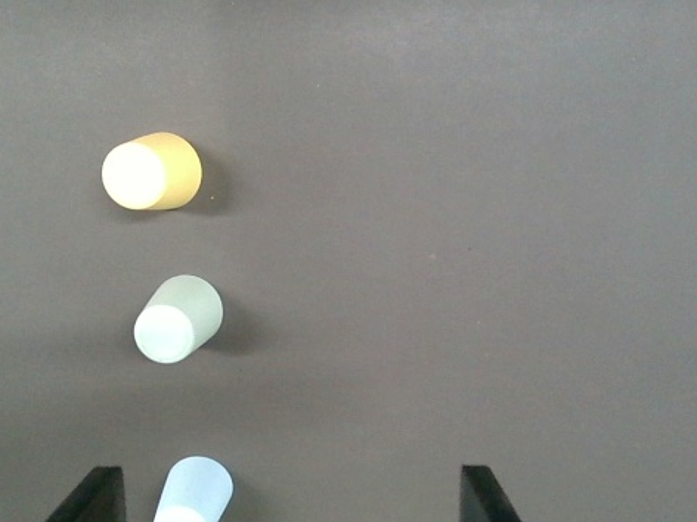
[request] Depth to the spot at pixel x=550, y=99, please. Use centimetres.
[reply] 55.9 centimetres from the camera.
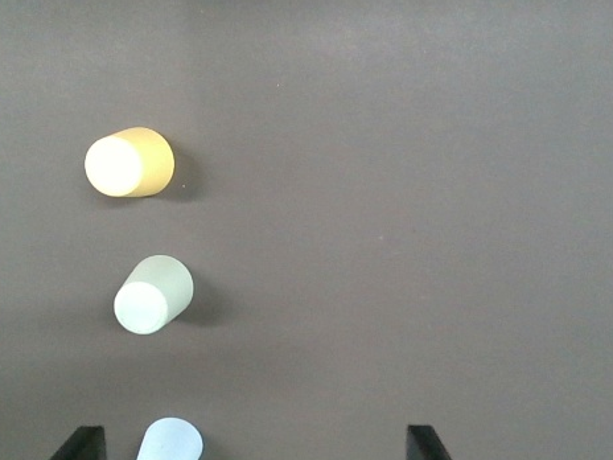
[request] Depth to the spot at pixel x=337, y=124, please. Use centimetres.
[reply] 56.5 centimetres from the camera.
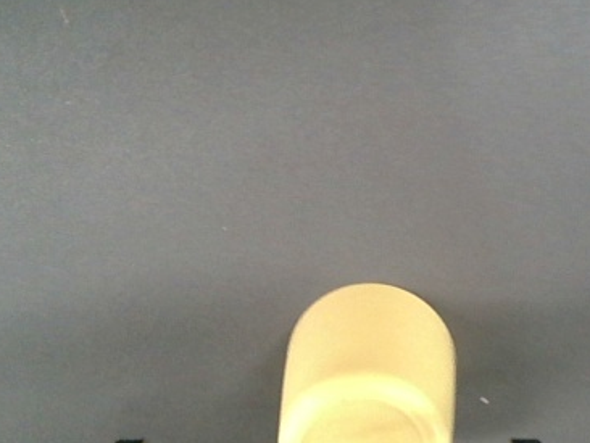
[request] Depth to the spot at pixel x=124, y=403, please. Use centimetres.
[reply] 29.7 centimetres from the camera.
